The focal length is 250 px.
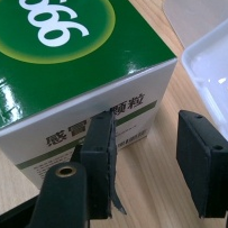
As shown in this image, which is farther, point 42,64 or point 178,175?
point 178,175

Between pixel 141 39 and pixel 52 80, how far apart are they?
0.117 feet

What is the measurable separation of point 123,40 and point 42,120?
0.129 feet

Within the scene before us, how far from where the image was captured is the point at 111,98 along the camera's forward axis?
8.3 cm

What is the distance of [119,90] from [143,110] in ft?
0.092

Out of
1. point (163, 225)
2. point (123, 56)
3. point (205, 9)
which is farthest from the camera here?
point (205, 9)

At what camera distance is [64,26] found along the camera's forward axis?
0.341 feet

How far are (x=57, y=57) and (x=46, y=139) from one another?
1.28 inches

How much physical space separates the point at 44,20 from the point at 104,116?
2.05 inches

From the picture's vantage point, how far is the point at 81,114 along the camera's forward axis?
0.267ft

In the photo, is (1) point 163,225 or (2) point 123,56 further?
(1) point 163,225

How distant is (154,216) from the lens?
0.460 feet

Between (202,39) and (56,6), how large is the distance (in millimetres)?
131

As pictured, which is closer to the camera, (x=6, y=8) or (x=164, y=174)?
(x=6, y=8)

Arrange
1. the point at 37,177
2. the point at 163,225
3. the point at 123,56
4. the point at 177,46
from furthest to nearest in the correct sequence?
the point at 177,46, the point at 163,225, the point at 37,177, the point at 123,56

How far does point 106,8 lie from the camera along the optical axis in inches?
3.76

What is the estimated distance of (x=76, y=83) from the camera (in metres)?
0.083

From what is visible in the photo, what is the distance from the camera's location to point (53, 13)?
10.7 centimetres

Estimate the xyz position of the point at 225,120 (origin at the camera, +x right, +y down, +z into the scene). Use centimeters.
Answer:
(8.2, 0.5, 17.6)

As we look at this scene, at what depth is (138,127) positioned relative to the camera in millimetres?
131

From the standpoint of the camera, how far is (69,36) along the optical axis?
0.332 ft

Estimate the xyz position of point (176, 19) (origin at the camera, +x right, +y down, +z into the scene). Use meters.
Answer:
(0.057, -0.086, 0.219)

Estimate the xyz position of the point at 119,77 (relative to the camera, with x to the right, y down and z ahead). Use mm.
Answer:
(2, -12, 81)
